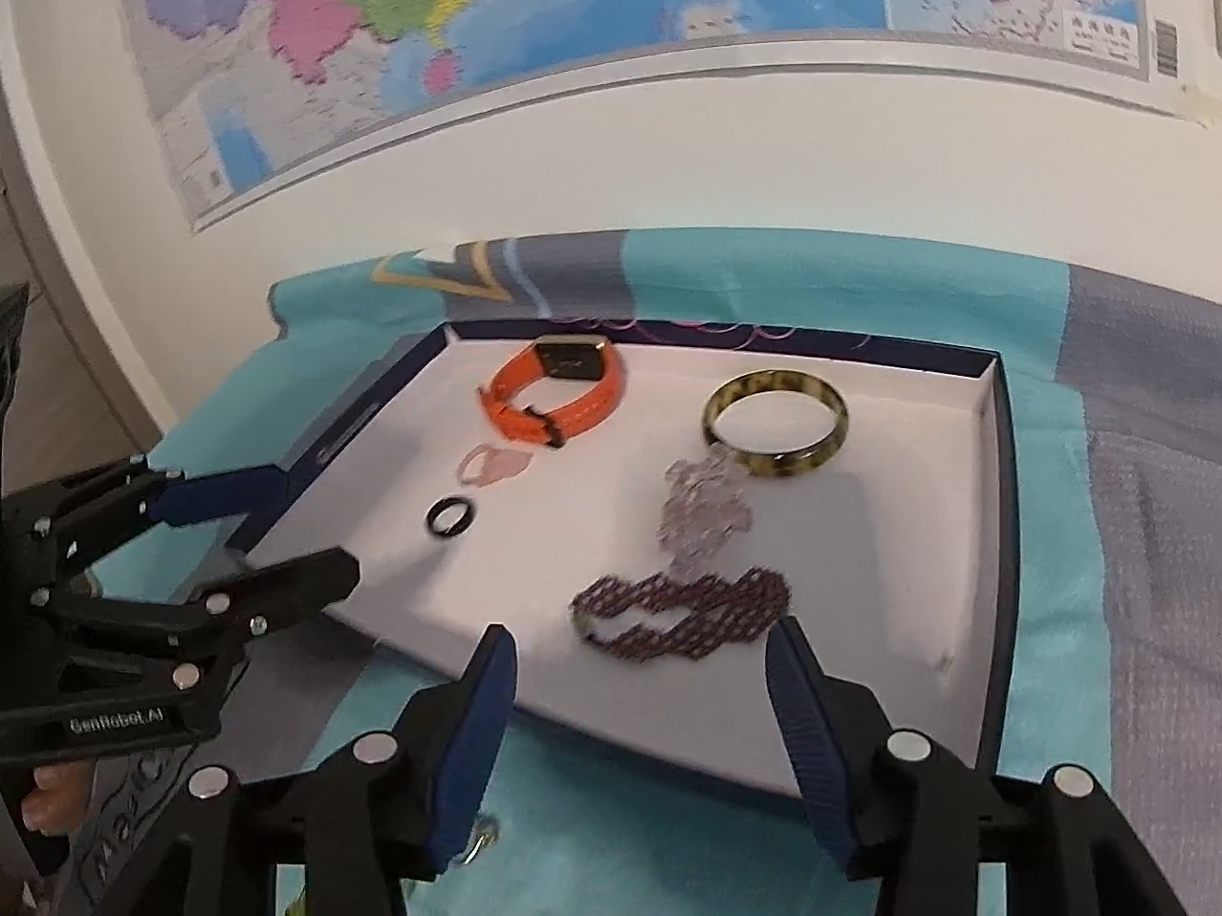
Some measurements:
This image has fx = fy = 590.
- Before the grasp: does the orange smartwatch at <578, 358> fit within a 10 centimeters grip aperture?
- yes
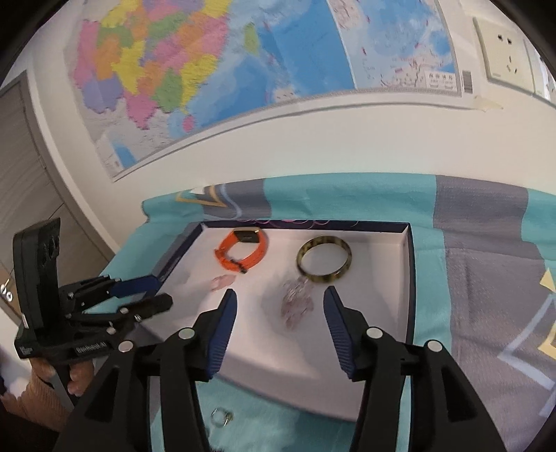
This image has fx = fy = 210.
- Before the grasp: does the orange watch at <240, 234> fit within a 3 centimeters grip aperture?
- no
